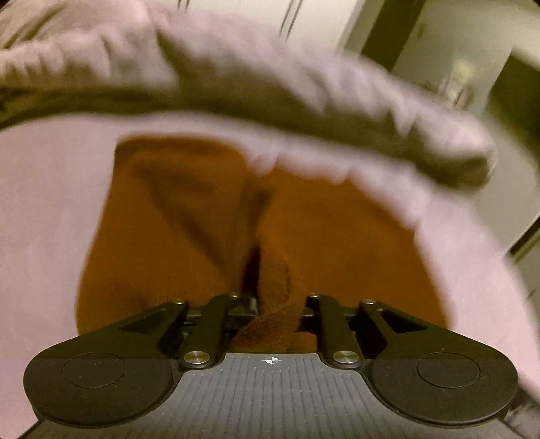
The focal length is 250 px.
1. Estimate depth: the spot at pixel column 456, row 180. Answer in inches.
The spot at pixel column 456, row 180 sits about 20.6 inches away.
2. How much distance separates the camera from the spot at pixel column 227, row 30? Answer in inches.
13.4 inches or so.
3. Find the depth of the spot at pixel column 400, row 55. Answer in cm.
The spot at pixel column 400, row 55 sits about 225.7 centimetres away.
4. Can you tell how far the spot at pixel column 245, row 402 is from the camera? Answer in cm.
Looks like 4.6 centimetres.
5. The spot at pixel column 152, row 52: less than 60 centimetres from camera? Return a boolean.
True
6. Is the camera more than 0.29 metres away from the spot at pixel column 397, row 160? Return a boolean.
True
